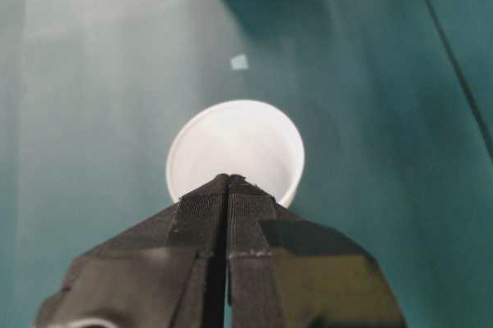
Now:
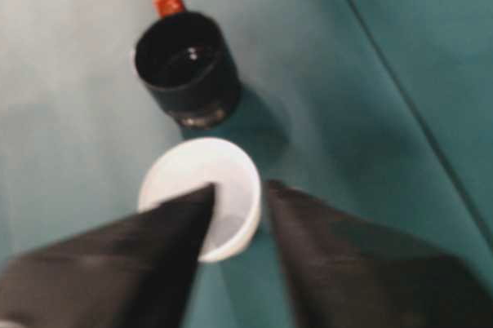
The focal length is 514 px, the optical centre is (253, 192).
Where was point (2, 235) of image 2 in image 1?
[10, 171]
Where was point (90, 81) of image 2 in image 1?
[127, 23]
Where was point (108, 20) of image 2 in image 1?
out of view
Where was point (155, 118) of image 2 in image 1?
[191, 73]
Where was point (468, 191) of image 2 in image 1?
out of view
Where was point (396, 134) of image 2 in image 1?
[450, 131]
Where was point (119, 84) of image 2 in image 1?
[158, 31]
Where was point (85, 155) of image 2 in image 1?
[110, 100]
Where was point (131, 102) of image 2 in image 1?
[168, 52]
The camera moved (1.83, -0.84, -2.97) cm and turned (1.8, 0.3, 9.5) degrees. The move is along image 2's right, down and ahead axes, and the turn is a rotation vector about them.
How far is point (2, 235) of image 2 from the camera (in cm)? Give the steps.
In image 1: (10, 171)
Lens distortion: small
Without the rotation = (10, 171) rotated by (-1.8, -0.3, -9.5) degrees = (8, 228)
Parallax in y = 228 - 235 = -7 px, too small to triangulate
Estimated depth: about 41.8 cm
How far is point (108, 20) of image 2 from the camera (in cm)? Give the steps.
In image 1: out of view, so can't triangulate
Estimated depth: about 49.1 cm
